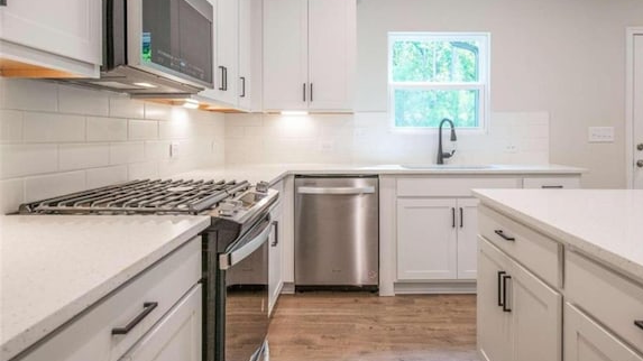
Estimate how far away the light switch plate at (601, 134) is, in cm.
340.0
